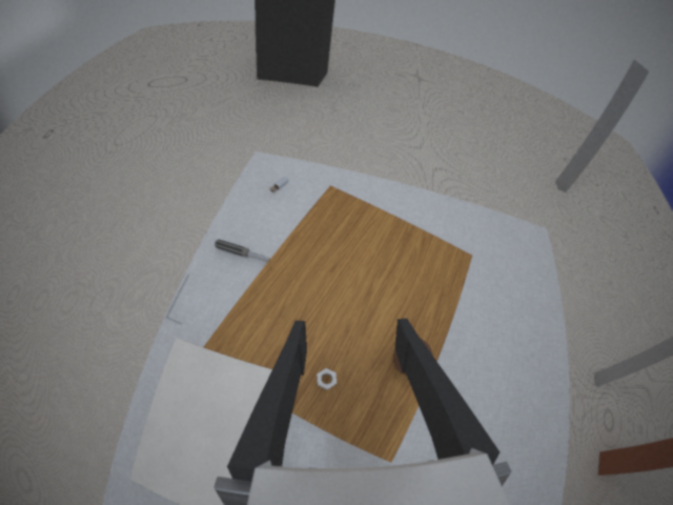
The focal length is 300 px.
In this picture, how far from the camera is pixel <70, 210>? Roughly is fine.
141 cm
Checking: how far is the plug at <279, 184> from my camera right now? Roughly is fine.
58 cm
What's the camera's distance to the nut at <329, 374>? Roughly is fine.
40 cm
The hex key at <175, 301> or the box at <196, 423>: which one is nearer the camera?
the box
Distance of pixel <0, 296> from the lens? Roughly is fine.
102 cm
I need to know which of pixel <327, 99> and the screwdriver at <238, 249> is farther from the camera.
pixel <327, 99>
